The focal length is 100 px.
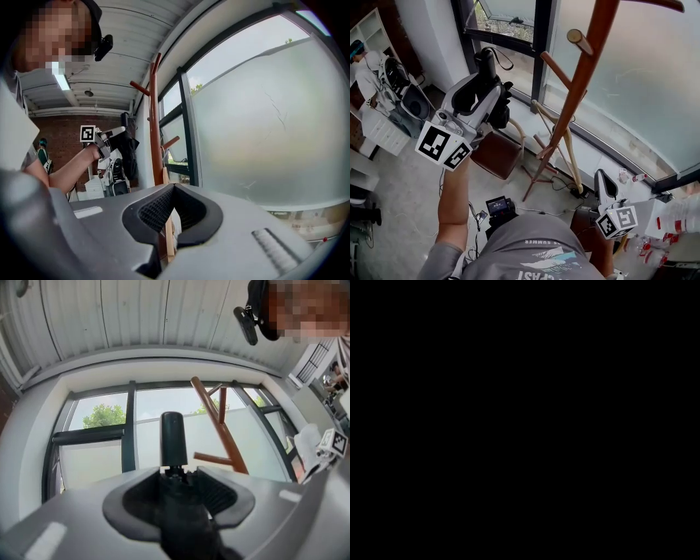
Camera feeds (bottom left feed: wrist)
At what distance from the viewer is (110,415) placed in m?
1.036

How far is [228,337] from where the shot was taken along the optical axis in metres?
1.166

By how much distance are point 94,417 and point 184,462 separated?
1.316m

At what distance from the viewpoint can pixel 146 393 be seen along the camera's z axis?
1276mm

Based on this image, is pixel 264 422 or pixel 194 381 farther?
pixel 264 422

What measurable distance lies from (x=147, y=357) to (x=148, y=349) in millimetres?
95

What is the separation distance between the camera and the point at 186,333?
1.078 meters

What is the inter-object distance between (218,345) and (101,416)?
193.6 cm

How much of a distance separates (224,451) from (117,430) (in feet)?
3.414

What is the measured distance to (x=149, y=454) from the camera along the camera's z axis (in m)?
0.834

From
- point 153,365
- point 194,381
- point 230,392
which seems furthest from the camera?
point 230,392

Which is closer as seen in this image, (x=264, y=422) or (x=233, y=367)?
(x=264, y=422)

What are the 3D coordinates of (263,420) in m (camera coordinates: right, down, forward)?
(1.244, 0.009, 1.132)

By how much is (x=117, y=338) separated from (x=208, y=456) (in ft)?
5.023

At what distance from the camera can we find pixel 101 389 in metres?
1.131

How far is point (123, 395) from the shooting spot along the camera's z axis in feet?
3.976

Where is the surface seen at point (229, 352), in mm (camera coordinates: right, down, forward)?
(947, -1170, 1393)

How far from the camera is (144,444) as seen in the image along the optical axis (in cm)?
87.7

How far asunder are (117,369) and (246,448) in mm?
1729

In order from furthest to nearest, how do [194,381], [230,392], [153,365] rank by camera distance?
[230,392] > [153,365] > [194,381]

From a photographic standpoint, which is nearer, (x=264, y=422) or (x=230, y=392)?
(x=264, y=422)

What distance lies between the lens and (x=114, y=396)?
1.190m

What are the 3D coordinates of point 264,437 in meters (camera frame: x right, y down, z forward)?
(1.199, 0.239, 1.058)
